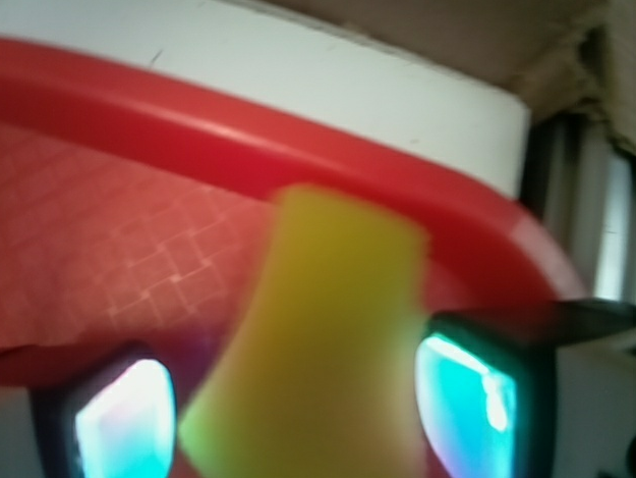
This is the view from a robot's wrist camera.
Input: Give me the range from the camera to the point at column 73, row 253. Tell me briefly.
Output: The point at column 73, row 253 sits about 8.7 cm away.
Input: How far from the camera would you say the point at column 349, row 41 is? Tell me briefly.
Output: About 10.4 cm.
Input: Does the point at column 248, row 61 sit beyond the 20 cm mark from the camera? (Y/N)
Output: N
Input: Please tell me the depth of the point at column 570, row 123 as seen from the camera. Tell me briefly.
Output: The point at column 570, row 123 sits about 10.1 cm away.
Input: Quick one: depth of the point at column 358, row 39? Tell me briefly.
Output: Looks like 10.3 cm.
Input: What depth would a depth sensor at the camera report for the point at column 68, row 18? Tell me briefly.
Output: Somewhere near 9.1 cm.
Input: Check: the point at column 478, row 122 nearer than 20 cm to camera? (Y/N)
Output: Y
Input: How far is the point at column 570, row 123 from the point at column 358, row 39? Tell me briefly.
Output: It comes to 7.1 cm.
